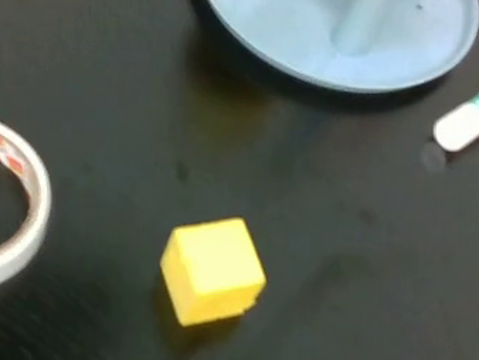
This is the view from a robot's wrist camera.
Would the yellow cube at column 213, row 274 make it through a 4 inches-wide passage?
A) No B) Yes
B) Yes
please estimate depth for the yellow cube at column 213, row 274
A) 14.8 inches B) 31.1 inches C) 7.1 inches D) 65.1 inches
A) 14.8 inches
